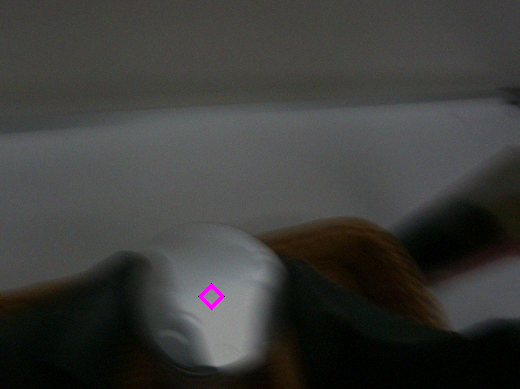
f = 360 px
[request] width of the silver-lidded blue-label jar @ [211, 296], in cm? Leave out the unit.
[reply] 5.9
